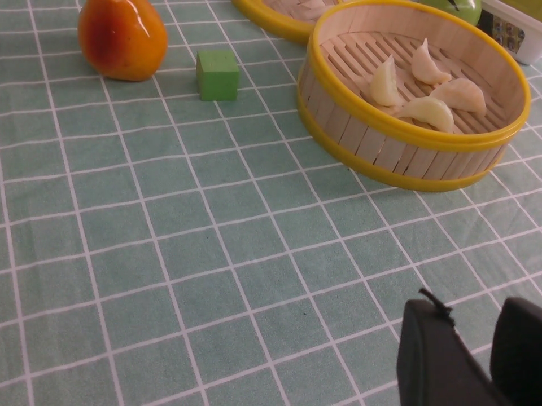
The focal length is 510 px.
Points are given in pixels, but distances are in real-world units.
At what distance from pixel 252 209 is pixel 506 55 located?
0.307 m

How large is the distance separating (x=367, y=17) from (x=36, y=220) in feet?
1.272

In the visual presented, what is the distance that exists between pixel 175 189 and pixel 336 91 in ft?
0.528

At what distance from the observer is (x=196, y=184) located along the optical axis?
42.3 cm

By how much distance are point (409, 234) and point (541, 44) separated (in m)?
0.335

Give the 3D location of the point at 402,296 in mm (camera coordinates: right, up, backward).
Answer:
(101, -72, -392)

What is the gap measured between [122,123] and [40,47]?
0.126 metres

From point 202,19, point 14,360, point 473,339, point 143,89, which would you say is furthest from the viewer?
point 202,19

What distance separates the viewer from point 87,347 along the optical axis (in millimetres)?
319

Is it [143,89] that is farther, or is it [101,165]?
[143,89]

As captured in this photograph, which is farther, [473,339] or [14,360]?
[473,339]

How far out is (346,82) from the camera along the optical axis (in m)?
0.506

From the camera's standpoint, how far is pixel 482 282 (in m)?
0.418

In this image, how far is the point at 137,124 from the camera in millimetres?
452

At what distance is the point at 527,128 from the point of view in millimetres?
581

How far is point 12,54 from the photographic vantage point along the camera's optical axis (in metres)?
0.476

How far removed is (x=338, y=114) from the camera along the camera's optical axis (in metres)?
0.449

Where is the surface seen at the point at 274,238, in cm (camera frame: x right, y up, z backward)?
(0.2, -2.9, -40.4)

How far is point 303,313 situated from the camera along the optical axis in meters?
0.365

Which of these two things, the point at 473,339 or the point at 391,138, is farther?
the point at 391,138

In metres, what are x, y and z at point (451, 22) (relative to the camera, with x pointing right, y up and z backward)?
(0.190, 0.191, -0.542)

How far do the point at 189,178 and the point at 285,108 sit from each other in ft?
0.462

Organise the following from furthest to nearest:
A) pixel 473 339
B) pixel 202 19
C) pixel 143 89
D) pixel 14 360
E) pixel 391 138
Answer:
pixel 202 19 → pixel 143 89 → pixel 391 138 → pixel 473 339 → pixel 14 360
